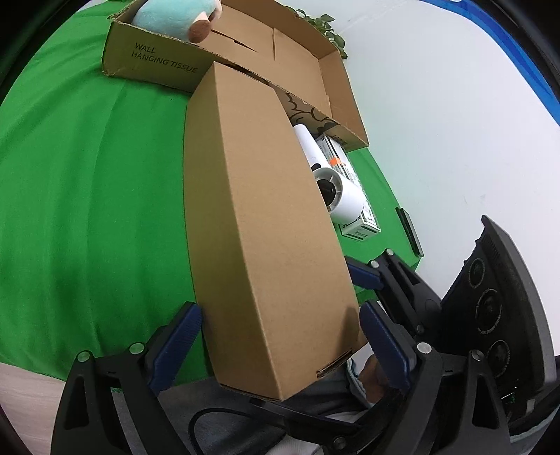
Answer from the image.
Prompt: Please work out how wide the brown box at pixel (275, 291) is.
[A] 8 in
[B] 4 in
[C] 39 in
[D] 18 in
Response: B

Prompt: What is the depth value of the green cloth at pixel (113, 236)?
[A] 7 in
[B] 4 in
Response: B

